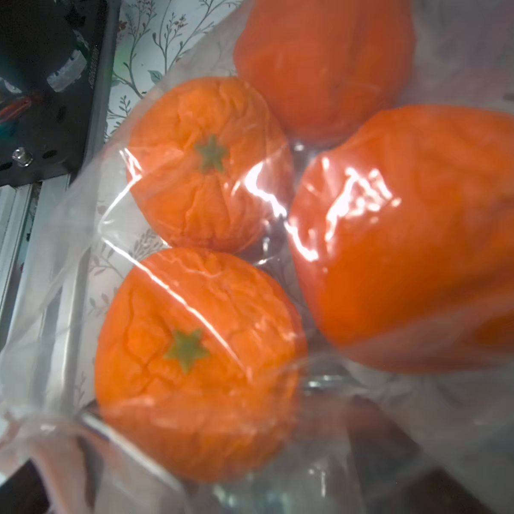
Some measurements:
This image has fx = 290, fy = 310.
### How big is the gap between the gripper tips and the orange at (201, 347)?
approx. 0.026 m

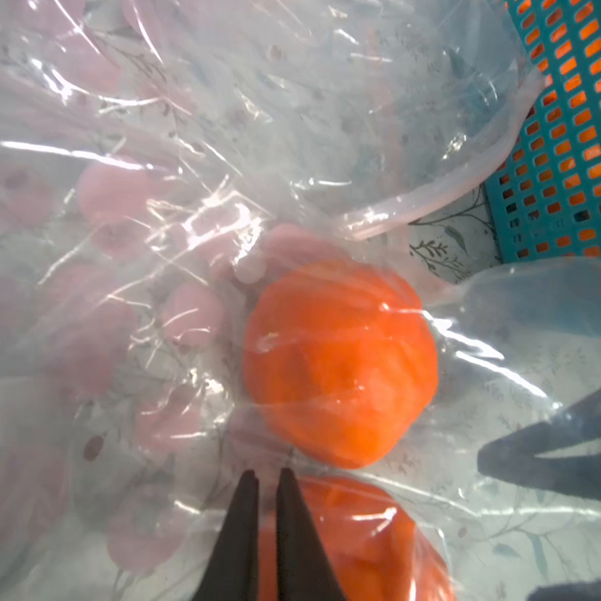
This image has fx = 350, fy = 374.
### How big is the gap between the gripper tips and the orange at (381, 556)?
approx. 0.048 m

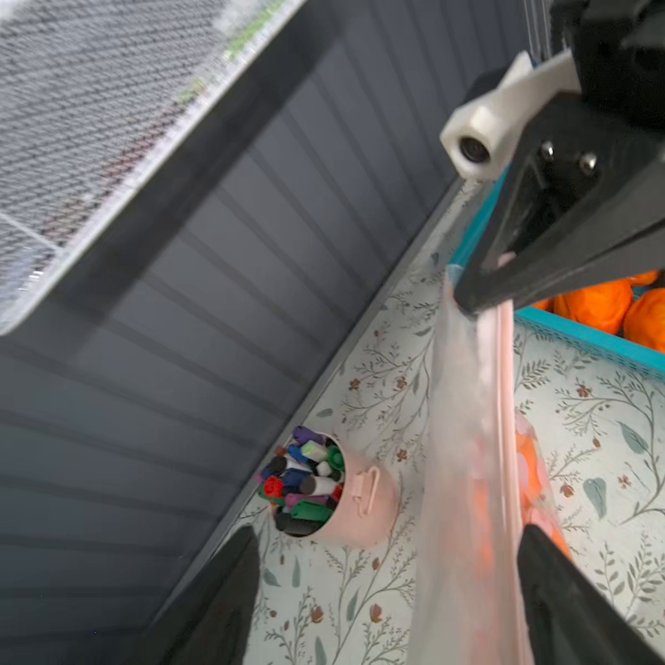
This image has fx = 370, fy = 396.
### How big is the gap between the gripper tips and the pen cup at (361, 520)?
approx. 0.296 m

